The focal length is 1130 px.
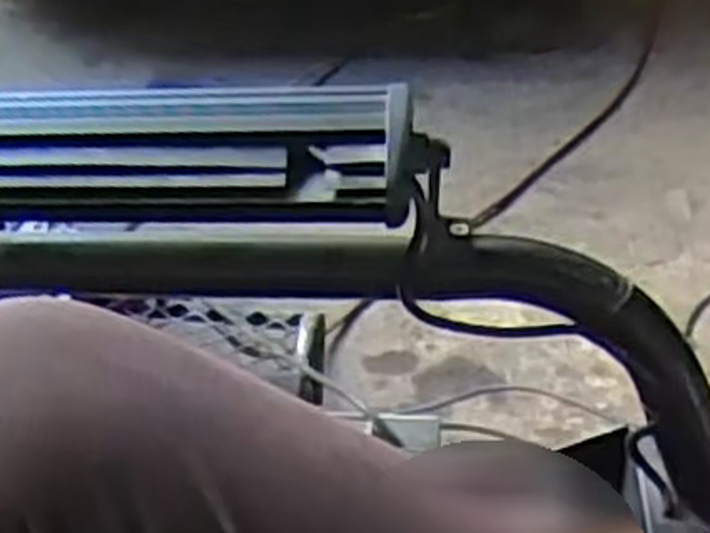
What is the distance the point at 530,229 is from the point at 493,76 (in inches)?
21.51

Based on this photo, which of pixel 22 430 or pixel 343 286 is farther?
pixel 343 286

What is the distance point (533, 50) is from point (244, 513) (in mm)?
2607

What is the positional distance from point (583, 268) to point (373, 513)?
0.493m

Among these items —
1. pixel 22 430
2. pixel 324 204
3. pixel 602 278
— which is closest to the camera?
pixel 22 430

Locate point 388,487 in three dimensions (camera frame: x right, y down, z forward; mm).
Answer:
(10, 66, 339)

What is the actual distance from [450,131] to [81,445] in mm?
2181

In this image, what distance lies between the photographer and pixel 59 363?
30.5cm

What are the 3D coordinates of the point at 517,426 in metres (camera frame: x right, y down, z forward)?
(0.263, 0.265, 1.901)

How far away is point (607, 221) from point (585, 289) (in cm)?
149.4

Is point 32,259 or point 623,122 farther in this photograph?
point 623,122

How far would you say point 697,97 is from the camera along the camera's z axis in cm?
250.2

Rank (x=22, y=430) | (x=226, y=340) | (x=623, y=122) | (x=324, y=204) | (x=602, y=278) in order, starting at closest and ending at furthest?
(x=22, y=430)
(x=324, y=204)
(x=602, y=278)
(x=226, y=340)
(x=623, y=122)

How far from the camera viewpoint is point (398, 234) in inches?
30.64

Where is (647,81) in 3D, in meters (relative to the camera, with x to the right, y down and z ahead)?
(0.622, -0.398, 2.552)

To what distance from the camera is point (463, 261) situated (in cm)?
80.0

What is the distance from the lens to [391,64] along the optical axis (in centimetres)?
283.8

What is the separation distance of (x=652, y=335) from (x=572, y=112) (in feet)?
6.057

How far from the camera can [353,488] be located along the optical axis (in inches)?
13.02

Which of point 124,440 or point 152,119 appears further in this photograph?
point 152,119

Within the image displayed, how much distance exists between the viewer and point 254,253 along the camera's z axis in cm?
80.8

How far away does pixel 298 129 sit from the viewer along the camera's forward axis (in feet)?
2.419

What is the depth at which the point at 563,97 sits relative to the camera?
2.627 m
